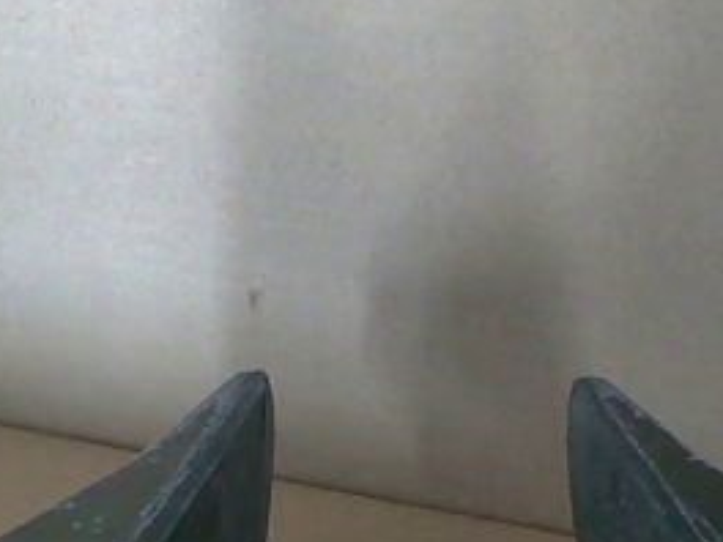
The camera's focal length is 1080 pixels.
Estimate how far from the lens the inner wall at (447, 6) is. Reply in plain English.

From where the picture was taken, the inner wall at (447, 6) is about 6.3 inches away.

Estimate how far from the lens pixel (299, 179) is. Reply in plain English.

From where the picture was taken, pixel (299, 179) is about 6.8 inches away.

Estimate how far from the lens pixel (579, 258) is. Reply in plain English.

From where the picture was taken, pixel (579, 258) is about 6.5 inches away.

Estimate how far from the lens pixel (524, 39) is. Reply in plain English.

From where the picture was taken, pixel (524, 39) is about 6.3 inches away.

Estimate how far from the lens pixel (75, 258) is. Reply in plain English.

From where the picture was taken, pixel (75, 258) is about 7.4 inches away.

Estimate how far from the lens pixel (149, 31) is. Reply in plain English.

From where the picture was taken, pixel (149, 31) is about 6.9 inches away.

